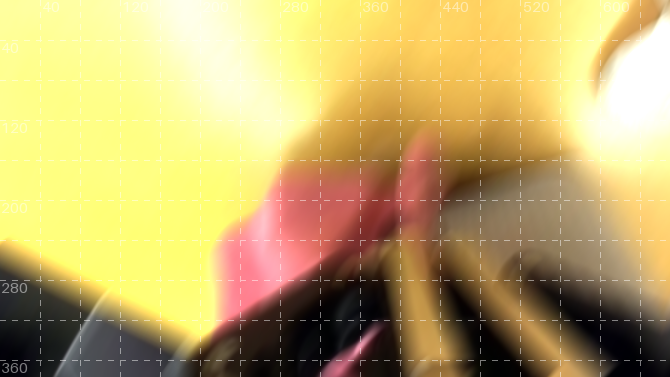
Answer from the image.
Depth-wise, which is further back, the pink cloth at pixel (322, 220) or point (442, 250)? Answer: That's the pink cloth at pixel (322, 220).
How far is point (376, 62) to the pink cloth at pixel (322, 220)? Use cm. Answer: About 10.0 centimeters.
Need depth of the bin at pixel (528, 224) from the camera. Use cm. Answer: The bin at pixel (528, 224) sits about 19.2 centimeters away.
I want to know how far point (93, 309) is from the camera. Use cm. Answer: Depth: 54.1 centimeters.
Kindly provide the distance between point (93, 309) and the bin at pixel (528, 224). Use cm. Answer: That's roughly 57.9 centimeters.
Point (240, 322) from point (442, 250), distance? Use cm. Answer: About 7.6 centimeters apart.
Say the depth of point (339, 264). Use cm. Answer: I'd estimate 12.0 centimeters.
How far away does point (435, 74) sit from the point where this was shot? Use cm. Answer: I'd say 22.0 centimeters.
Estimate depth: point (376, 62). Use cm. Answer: Looks like 22.5 centimeters.
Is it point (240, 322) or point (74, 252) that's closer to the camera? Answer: The nearer one is point (240, 322).
